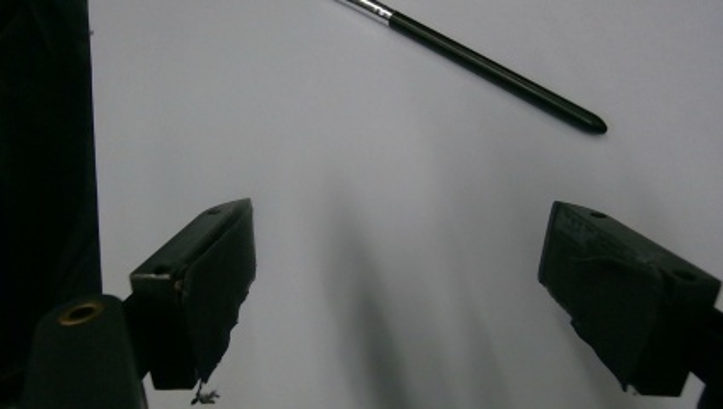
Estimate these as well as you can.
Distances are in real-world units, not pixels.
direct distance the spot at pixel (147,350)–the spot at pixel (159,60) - 168 millimetres
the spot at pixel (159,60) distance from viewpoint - 186 millimetres
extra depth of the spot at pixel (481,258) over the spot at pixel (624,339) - 76 millimetres
